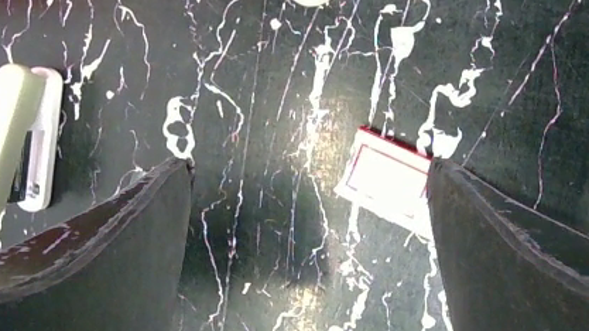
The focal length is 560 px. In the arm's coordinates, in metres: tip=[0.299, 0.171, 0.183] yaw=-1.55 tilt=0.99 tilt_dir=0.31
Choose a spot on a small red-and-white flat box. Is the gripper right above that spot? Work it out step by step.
Small red-and-white flat box: pixel (390, 183)
Going straight down, the gripper lands at: (436, 153)
Gap right in the image ≈ -0.022 m
Gap up in the image ≈ -0.017 m
Image right, in the arm's axes = (cos(yaw), sin(yaw)) = (cos(-1.55), sin(-1.55)) = (0.021, -1.000)
Image up, in the arm's axes = (-sin(yaw), cos(yaw)) = (1.000, 0.021)
Move = gap right * image right + gap up * image up = -0.022 * (0.021, -1.000) + (-0.017) * (1.000, 0.021) = (-0.017, 0.022) m
Goal = tip + move = (0.299, 0.171) + (-0.017, 0.022) = (0.282, 0.193) m
Distance to move = sqrt((-0.017)^2 + 0.022^2) = 0.028 m
Lined up (within 0.02 m)? 0.028 >= 0.02, so no
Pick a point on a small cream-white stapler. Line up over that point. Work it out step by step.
Small cream-white stapler: pixel (9, 140)
Going straight down, the gripper lands at: (436, 153)
Gap right in the image ≈ -0.274 m
Gap up in the image ≈ 0.007 m
Image right, in the arm's axes = (cos(yaw), sin(yaw)) = (cos(-1.55), sin(-1.55)) = (0.021, -1.000)
Image up, in the arm's axes = (-sin(yaw), cos(yaw)) = (1.000, 0.021)
Move = gap right * image right + gap up * image up = -0.274 * (0.021, -1.000) + 0.007 * (1.000, 0.021) = (0.001, 0.274) m
Goal = tip + move = (0.299, 0.171) + (0.001, 0.274) = (0.300, 0.445) m
Distance to move = sqrt(0.001^2 + 0.274^2) = 0.274 m
Lined up before moving (within 0.02 m)? 0.274 >= 0.02, so no
